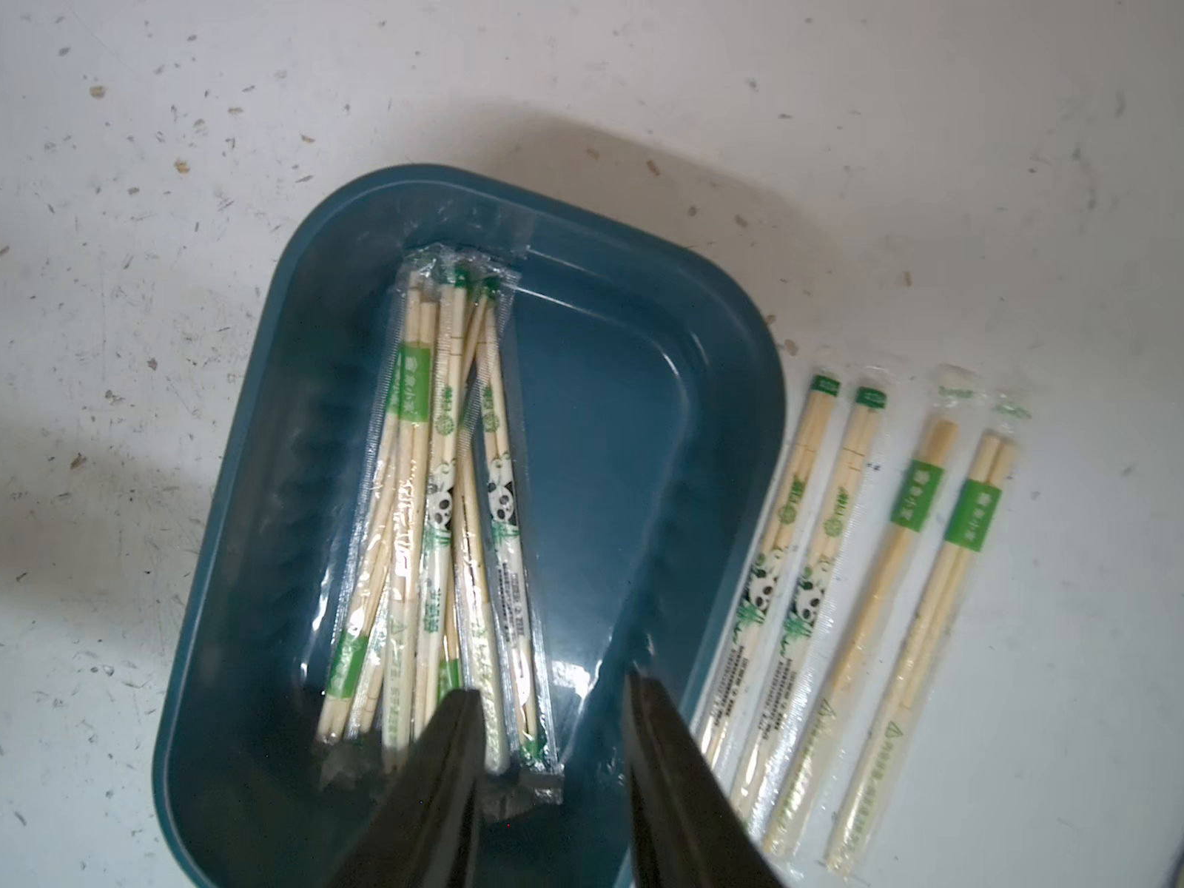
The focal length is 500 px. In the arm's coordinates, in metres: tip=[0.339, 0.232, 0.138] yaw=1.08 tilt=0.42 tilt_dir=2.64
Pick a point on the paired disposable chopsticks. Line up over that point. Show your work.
Paired disposable chopsticks: pixel (432, 499)
Spot straight below the gripper: (545, 544)
Offset right in the image ≈ -0.048 m
Offset up in the image ≈ 0.021 m
Image right, in the arm's axes = (cos(yaw), sin(yaw)) = (cos(1.08), sin(1.08)) = (0.471, 0.882)
Image up, in the arm's axes = (-sin(yaw), cos(yaw)) = (-0.882, 0.471)
Move = offset right × image right + offset up × image up = -0.048 × (0.471, 0.882) + 0.021 × (-0.882, 0.471) = (-0.041, -0.032) m
New position = tip + move = (0.339, 0.232) + (-0.041, -0.032) = (0.298, 0.200) m
Length of the move = √((-0.041)² + (-0.032)²) = 0.052 m
Lined up before the move (within 0.02 m)? 0.052 ≥ 0.02, so no
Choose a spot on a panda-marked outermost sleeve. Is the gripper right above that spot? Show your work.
Panda-marked outermost sleeve: pixel (502, 503)
Spot straight below the gripper: (545, 544)
Offset right in the image ≈ -0.019 m
Offset up in the image ≈ 0.018 m
Image right, in the arm's axes = (cos(yaw), sin(yaw)) = (cos(1.08), sin(1.08)) = (0.471, 0.882)
Image up, in the arm's axes = (-sin(yaw), cos(yaw)) = (-0.882, 0.471)
Move = offset right × image right + offset up × image up = -0.019 × (0.471, 0.882) + 0.018 × (-0.882, 0.471) = (-0.025, -0.008) m
New position = tip + move = (0.339, 0.232) + (-0.025, -0.008) = (0.314, 0.224) m
Length of the move = √((-0.025)² + (-0.008)²) = 0.026 m
Lined up (within 0.02 m)? 0.026 ≥ 0.02, so no
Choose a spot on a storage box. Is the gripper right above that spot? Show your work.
Storage box: pixel (593, 462)
Spot straight below the gripper: (545, 544)
Offset right in the image ≈ 0.021 m
Offset up in the image ≈ 0.035 m
Image right, in the arm's axes = (cos(yaw), sin(yaw)) = (cos(1.08), sin(1.08)) = (0.471, 0.882)
Image up, in the arm's axes = (-sin(yaw), cos(yaw)) = (-0.882, 0.471)
Move = offset right × image right + offset up × image up = 0.021 × (0.471, 0.882) + 0.035 × (-0.882, 0.471) = (-0.021, 0.035) m
New position = tip + move = (0.339, 0.232) + (-0.021, 0.035) = (0.318, 0.267) m
Length of the move = √((-0.021)² + 0.035²) = 0.041 m
Lined up (within 0.02 m)? 0.041 ≥ 0.02, so no
